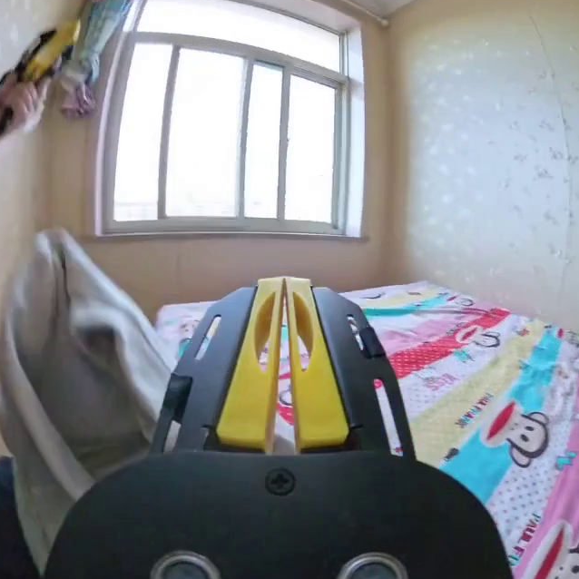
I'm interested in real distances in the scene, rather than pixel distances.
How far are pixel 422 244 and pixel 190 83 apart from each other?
214.8 centimetres

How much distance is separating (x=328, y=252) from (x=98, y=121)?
1939mm

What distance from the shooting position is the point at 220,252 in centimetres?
171.2

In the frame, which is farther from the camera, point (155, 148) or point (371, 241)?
point (371, 241)

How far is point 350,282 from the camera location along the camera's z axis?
2178 millimetres

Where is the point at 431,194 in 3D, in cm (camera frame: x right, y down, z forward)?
(109.9, -72.1, 170.4)

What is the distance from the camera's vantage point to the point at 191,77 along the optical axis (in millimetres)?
1373

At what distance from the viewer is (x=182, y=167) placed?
155.7 cm

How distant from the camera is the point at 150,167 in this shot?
1.449m

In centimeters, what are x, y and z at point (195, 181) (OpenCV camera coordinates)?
(-66.4, -76.3, 162.9)

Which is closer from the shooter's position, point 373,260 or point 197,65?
point 197,65

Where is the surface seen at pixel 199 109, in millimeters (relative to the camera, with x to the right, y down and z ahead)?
(-642, -1300, 1487)

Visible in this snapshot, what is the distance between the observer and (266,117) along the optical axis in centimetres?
173.7

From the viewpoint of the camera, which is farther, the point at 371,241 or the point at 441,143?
the point at 371,241

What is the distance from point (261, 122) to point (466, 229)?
5.622ft

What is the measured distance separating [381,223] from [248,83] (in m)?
1.624

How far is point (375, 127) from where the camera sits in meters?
1.873

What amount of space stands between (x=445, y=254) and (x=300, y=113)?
5.337 feet

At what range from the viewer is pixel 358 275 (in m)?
2.193

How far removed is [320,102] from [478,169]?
1434 millimetres

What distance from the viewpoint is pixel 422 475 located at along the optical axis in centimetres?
4.4
